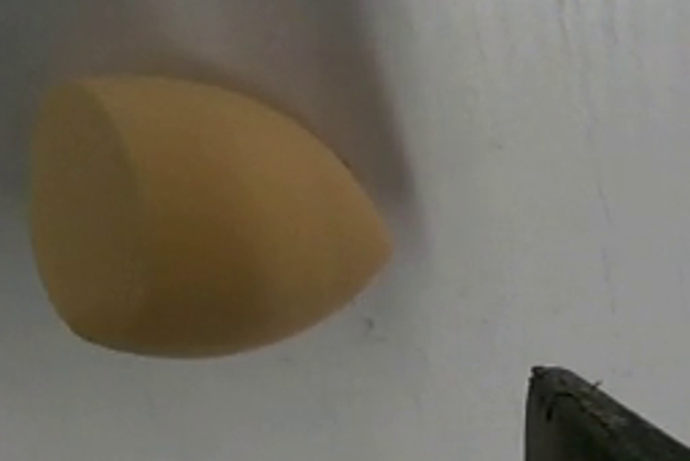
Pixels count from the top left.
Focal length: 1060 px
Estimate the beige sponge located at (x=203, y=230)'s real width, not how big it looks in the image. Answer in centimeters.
~3.7 cm
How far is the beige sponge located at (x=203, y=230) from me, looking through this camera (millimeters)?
~139 mm
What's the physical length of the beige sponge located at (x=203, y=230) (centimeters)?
~5.2 cm
